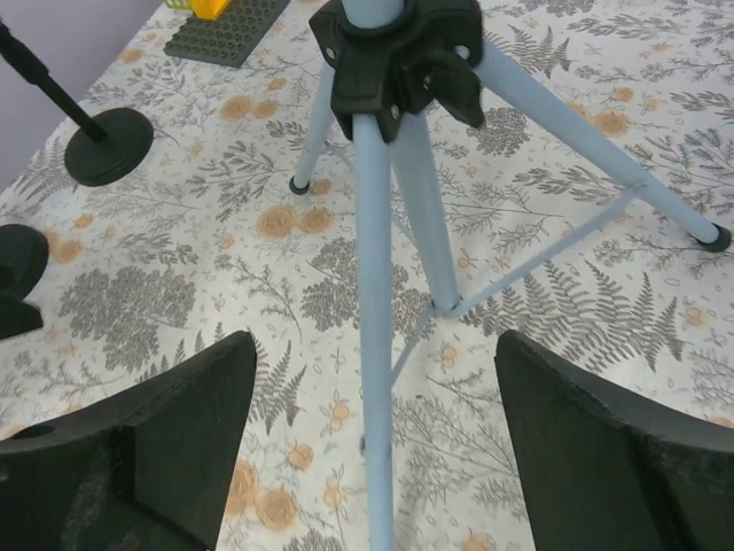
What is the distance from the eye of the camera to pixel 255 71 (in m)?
0.60

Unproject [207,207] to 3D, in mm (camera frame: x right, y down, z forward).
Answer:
(-164, -70, 514)

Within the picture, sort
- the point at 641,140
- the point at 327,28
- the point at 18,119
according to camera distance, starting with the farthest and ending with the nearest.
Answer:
the point at 18,119 → the point at 641,140 → the point at 327,28

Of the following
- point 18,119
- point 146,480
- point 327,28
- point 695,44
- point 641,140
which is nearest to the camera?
point 146,480

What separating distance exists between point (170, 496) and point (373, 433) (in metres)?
0.14

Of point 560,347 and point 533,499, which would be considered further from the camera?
point 560,347

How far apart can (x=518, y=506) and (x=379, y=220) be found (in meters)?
0.24

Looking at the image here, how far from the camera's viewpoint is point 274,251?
466 millimetres

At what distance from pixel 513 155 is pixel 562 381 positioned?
0.39 m

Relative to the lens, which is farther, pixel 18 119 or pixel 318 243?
pixel 18 119

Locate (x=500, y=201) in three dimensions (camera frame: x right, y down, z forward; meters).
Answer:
(0.117, -0.065, 0.434)

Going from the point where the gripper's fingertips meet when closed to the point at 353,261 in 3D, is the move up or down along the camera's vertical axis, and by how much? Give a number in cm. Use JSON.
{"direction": "up", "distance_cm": 3.3}

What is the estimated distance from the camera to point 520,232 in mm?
415

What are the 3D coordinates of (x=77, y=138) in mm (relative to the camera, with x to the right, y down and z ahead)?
(-347, -164, 599)

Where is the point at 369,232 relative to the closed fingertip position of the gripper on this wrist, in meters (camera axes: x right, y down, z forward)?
(-0.001, -0.036, 0.034)

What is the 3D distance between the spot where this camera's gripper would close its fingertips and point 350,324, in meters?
0.27

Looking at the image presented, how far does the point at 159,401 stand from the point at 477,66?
5.94 inches

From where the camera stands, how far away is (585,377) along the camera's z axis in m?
0.10

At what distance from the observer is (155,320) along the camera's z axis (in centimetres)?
46.3

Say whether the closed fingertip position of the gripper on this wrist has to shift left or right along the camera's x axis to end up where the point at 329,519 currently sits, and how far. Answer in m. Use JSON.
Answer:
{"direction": "left", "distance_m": 0.029}

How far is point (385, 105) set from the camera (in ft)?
0.53

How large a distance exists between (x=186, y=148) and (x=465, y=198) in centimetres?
32.5

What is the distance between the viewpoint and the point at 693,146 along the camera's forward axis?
1.353ft

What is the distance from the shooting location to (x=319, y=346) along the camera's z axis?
1.346ft

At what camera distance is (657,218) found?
39.0cm

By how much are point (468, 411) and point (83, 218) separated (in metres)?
0.46

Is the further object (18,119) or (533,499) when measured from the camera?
(18,119)
